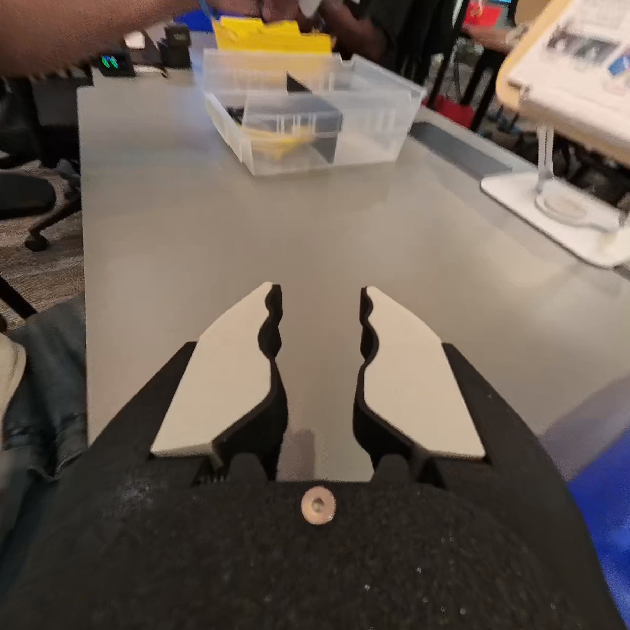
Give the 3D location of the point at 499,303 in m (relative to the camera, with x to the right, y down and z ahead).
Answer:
(0.199, -0.013, 0.296)

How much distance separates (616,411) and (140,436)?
340 millimetres

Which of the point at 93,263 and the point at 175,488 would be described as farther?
the point at 93,263

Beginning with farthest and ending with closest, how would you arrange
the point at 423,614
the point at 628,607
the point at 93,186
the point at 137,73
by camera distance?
the point at 137,73, the point at 93,186, the point at 628,607, the point at 423,614

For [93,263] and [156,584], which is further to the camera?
[93,263]

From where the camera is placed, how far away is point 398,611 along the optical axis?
3.9 cm

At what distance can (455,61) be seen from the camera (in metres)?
3.25

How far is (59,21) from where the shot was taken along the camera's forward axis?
0.30 m

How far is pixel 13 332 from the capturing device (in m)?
0.32

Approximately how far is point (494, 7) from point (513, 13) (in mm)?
305

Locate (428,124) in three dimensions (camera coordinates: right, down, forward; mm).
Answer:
(267, -444, 638)

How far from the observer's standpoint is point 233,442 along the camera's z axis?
6.4 cm

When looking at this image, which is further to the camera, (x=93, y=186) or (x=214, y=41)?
(x=214, y=41)

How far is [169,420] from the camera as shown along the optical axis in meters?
0.07

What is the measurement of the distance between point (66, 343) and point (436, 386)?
14.66 inches

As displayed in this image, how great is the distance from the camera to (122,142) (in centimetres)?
43.7

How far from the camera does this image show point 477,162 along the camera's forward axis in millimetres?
527

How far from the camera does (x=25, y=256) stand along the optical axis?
120.0 centimetres

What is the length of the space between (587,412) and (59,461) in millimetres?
433

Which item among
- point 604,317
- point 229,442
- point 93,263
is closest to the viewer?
point 229,442

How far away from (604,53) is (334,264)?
0.39 metres

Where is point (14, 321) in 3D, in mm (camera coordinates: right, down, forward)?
(-1055, 21, 1018)

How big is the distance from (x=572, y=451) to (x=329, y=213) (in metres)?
0.34
